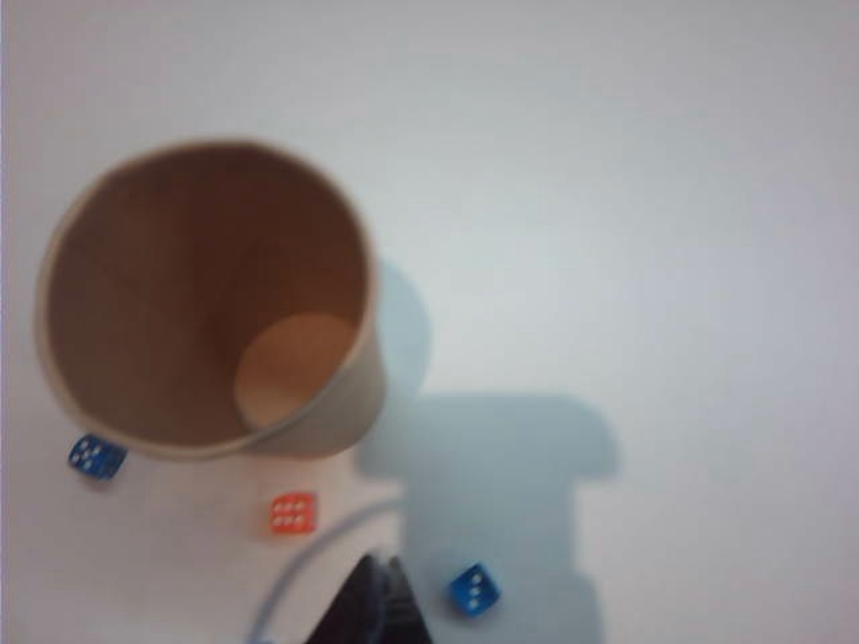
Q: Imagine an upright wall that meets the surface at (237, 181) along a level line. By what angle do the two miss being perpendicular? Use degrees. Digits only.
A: 80
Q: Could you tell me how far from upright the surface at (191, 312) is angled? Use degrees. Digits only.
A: 5
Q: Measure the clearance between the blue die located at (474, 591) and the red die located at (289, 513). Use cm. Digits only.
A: 4.6
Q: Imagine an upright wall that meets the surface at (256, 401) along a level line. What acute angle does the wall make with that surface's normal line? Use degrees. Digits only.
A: 1
